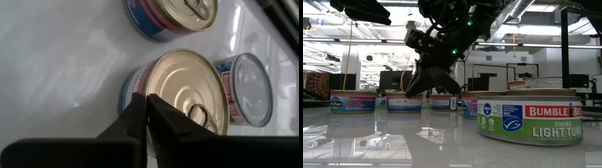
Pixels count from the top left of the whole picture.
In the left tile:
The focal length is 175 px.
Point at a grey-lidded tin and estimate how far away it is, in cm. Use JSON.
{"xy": [246, 90], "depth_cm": 17.3}
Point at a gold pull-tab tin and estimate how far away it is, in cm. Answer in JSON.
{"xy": [185, 99], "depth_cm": 12.6}
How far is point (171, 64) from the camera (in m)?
0.125
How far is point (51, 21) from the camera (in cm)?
12.2
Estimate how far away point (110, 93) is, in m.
0.134
